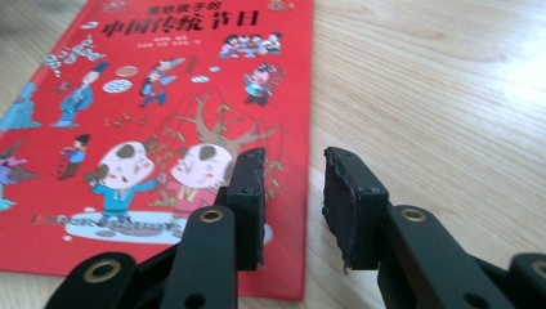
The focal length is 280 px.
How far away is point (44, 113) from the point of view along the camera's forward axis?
0.16 meters

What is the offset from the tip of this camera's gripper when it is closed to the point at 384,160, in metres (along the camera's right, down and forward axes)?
(0.042, -0.004, 0.014)

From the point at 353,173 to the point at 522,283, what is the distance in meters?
0.04

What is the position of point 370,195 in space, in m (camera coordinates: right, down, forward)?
(0.024, 0.010, 0.069)

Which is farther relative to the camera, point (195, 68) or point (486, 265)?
point (195, 68)

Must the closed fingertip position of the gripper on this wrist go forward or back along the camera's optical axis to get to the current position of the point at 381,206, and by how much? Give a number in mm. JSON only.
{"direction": "back", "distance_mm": 42}

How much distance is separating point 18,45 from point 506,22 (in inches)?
13.37

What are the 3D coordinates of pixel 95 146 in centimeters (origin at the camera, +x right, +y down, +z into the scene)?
(-8.8, -0.4, 13.9)

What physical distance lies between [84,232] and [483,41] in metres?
0.22

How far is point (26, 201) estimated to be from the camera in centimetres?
12.8

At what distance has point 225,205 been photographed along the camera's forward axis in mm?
78

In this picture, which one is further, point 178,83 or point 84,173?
point 178,83

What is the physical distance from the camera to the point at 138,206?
0.12m

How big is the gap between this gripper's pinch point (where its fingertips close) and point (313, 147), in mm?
27

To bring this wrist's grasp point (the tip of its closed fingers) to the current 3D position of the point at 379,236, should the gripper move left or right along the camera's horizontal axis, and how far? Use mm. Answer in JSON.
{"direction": "right", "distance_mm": 19}

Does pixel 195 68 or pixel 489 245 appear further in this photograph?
pixel 195 68

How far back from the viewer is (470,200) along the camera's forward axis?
11.2 cm

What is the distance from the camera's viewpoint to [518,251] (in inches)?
3.97

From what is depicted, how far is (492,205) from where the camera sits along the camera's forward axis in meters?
0.11

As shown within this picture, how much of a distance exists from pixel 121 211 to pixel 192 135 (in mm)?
45

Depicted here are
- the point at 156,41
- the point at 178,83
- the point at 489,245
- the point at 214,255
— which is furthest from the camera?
the point at 156,41

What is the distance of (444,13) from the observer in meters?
0.17

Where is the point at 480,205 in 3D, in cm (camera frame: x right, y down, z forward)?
(8.3, 2.0, 11.1)

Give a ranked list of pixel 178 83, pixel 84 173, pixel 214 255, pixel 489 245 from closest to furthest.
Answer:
pixel 214 255, pixel 489 245, pixel 84 173, pixel 178 83

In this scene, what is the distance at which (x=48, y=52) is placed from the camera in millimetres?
209

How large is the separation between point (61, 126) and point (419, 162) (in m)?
0.18

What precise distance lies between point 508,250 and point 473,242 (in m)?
0.01
